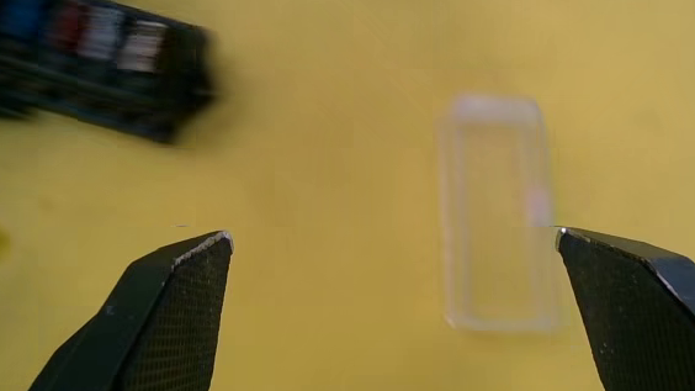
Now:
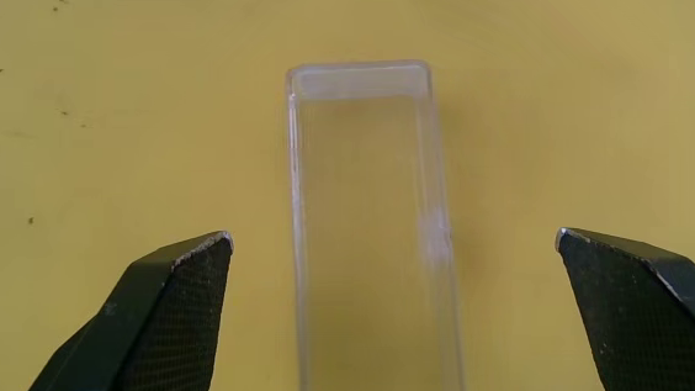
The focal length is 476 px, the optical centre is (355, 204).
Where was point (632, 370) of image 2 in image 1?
on the gripper
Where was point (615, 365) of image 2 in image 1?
on the gripper
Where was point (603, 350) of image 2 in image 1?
on the gripper
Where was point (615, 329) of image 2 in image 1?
on the gripper
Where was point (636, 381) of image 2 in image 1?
on the gripper
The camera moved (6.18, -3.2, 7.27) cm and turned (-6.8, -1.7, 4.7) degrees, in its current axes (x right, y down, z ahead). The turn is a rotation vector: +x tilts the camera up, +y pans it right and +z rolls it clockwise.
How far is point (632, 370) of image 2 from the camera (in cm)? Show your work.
In image 1: it moves with the camera, so can't triangulate
Depth by eye ~ 7.6 cm
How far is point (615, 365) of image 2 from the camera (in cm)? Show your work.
In image 1: it moves with the camera, so can't triangulate
Depth by eye ~ 8.1 cm
